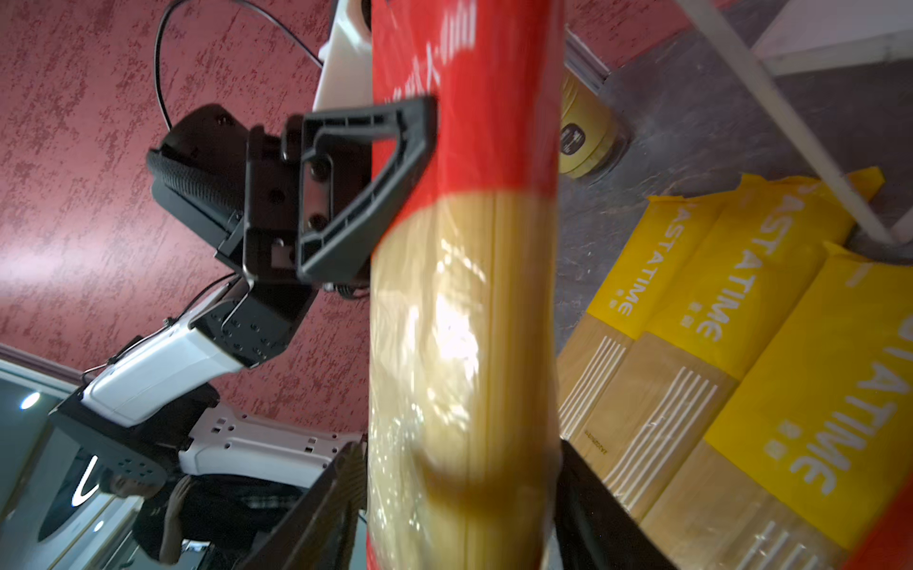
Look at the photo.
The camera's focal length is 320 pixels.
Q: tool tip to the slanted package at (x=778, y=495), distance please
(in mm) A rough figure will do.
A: 205
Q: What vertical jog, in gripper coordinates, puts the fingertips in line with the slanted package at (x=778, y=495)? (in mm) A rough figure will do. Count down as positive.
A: 90
